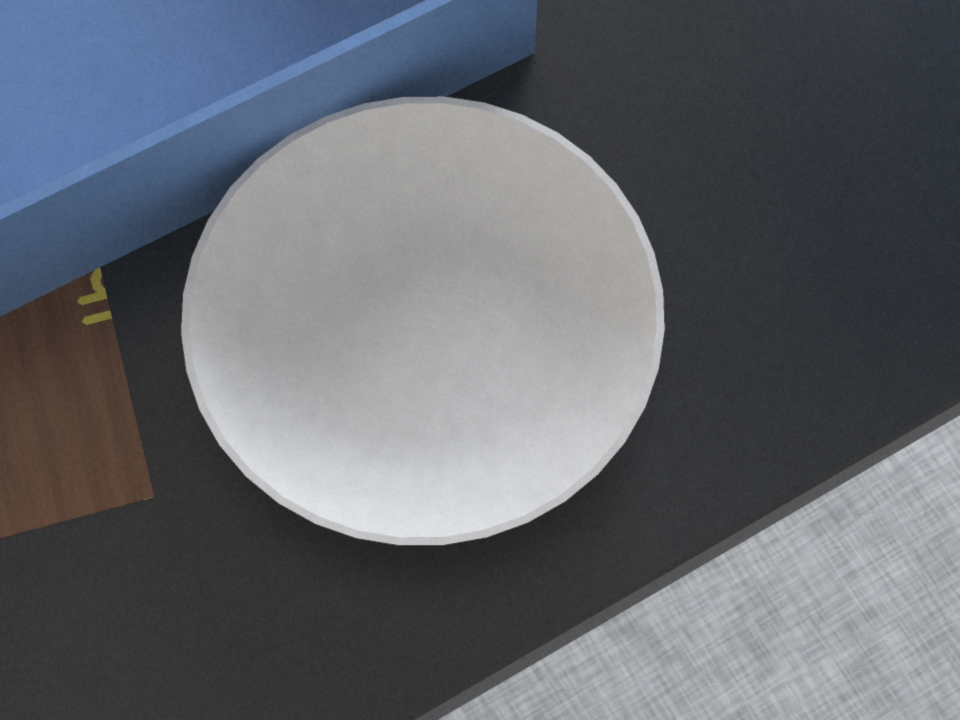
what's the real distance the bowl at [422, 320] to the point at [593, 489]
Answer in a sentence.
Taking depth into account, the bowl at [422, 320] and the point at [593, 489] are 3.8 inches apart.

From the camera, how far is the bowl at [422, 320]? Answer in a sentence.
The distance between the lens and the bowl at [422, 320] is 32.7 inches.

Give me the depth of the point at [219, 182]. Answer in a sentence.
The z-distance from the camera to the point at [219, 182] is 32.8 inches.

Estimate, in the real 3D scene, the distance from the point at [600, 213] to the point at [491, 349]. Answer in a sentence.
The vector from the point at [600, 213] to the point at [491, 349] has a length of 2.7 inches.

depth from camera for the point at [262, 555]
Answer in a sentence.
The distance between the lens and the point at [262, 555] is 31.5 inches.

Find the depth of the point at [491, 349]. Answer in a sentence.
From the viewpoint of this photo, the point at [491, 349] is 32.5 inches away.

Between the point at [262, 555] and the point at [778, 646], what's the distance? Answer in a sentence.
The straight-line distance between the point at [262, 555] and the point at [778, 646] is 38.2 inches.

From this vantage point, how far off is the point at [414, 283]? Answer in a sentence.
The range from the camera to the point at [414, 283] is 32.9 inches.

